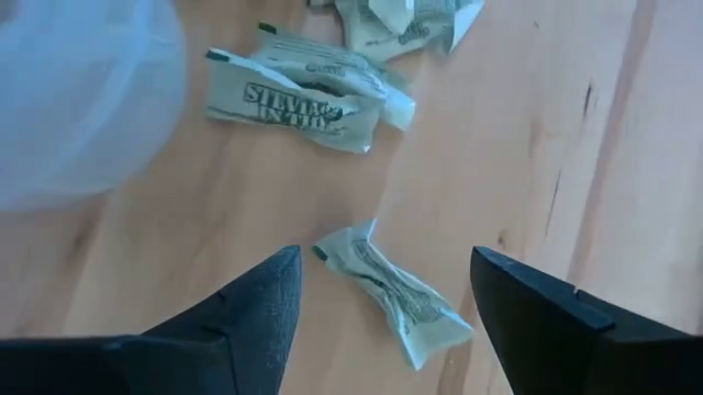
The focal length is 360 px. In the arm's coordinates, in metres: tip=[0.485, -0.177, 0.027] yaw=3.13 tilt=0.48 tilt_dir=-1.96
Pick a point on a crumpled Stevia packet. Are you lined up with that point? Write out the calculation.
Crumpled Stevia packet: at (392, 291)
Going straight down, the gripper lands at: (375, 254)
Gap right in the image ≈ 0.007 m
Gap up in the image ≈ -0.014 m
Image right, in the arm's axes = (cos(yaw), sin(yaw)) = (cos(3.13), sin(3.13)) = (-1.000, 0.012)
Image up, in the arm's axes = (-sin(yaw), cos(yaw)) = (-0.012, -1.000)
Move = gap right × image right + gap up × image up = 0.007 × (-1.000, 0.012) + (-0.014) × (-0.012, -1.000) = (-0.007, 0.014) m
Target = tip + move = (0.485, -0.177) + (-0.007, 0.014) = (0.478, -0.163) m
Length of the move = √((-0.007)² + 0.014²) = 0.016 m
Lined up (within 0.02 m)? 0.016 < 0.02, so yes
